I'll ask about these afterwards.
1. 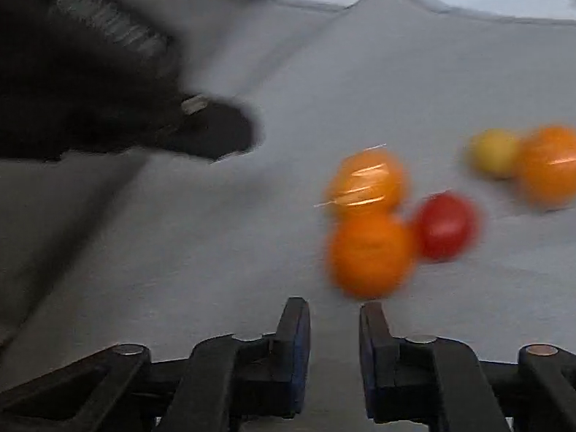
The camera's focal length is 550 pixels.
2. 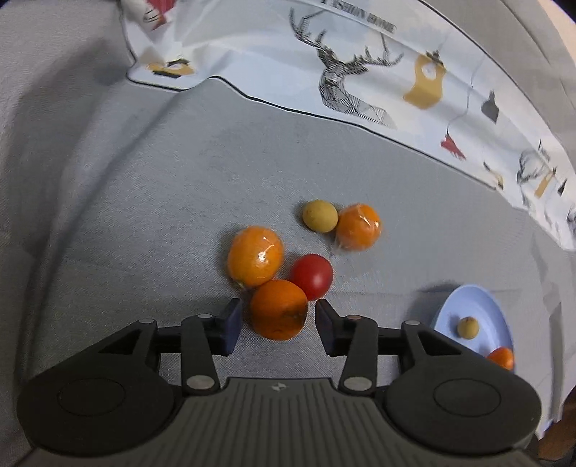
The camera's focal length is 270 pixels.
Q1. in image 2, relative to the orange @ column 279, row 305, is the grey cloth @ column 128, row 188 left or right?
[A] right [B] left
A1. B

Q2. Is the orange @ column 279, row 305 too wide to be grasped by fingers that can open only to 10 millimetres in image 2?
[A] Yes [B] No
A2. A

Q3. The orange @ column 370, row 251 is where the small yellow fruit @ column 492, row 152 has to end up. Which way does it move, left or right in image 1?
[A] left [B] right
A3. A

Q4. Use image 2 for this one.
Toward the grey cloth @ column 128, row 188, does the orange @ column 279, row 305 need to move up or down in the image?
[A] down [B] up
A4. B

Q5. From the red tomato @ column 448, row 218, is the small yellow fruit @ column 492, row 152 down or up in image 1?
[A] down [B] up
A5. B

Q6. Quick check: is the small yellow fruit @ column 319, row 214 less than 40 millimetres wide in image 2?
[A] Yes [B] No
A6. A

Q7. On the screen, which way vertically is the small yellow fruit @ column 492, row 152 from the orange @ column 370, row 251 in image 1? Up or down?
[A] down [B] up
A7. B

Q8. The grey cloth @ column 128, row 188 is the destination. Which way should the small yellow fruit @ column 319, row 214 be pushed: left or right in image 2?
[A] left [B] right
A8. A

